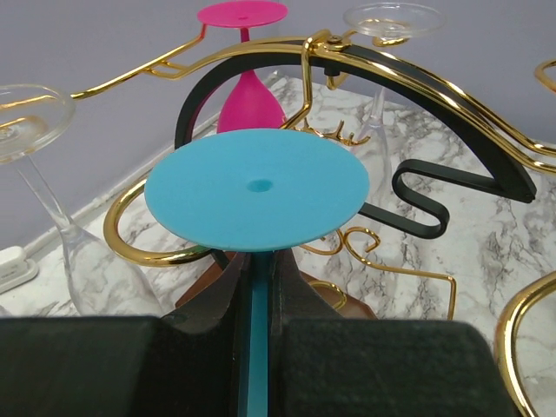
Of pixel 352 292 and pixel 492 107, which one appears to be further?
pixel 492 107

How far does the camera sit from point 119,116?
0.505 metres

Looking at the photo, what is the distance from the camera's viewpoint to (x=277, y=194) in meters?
0.110

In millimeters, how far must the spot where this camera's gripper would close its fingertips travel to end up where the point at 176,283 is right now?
288

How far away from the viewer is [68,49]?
40.6cm

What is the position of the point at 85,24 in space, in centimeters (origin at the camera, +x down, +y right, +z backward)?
(-23.1, -24.0, -41.3)

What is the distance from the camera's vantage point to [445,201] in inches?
20.06

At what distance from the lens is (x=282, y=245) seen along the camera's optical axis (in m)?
0.092

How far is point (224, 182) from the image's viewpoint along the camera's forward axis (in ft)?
0.378

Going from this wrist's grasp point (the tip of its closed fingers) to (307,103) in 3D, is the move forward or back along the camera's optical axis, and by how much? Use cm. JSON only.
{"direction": "forward", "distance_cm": 2.5}

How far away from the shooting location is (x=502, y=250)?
1.454 ft

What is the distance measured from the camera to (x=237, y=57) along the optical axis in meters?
0.187

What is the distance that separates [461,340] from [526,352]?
1.365ft

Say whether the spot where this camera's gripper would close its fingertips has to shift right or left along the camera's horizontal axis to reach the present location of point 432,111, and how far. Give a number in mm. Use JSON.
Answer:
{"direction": "right", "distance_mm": 74}

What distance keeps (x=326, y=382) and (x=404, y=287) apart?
0.406m

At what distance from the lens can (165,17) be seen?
509mm

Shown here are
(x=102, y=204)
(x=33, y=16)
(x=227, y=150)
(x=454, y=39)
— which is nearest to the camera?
(x=227, y=150)

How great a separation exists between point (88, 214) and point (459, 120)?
51.0 centimetres

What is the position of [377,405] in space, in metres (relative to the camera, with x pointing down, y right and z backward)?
(0.016, 0.008, -0.029)

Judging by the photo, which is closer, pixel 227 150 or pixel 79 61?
pixel 227 150

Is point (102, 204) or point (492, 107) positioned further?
point (492, 107)

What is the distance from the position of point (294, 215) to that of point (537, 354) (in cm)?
38.5

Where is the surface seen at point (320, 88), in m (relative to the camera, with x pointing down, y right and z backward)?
(-0.284, 0.089, -0.773)

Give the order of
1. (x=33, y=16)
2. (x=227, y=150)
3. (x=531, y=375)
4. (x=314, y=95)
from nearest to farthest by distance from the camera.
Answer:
(x=227, y=150) → (x=531, y=375) → (x=33, y=16) → (x=314, y=95)

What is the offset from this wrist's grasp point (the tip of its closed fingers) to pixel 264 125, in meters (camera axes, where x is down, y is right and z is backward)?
(-0.101, -0.009, -0.172)

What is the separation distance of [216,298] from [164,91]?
0.553m

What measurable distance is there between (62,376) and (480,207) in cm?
56.7
